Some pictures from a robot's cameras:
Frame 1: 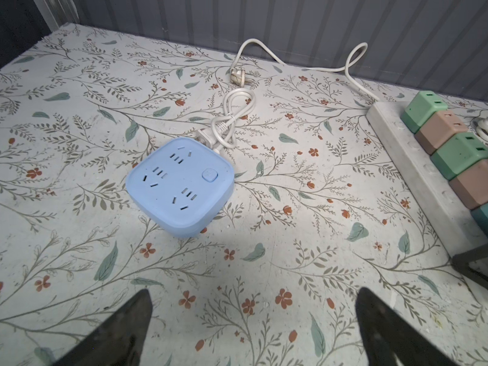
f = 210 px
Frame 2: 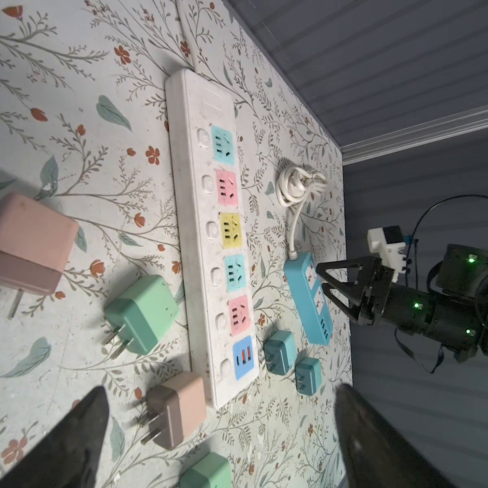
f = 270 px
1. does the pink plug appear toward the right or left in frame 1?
right
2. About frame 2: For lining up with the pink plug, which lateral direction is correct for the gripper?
left
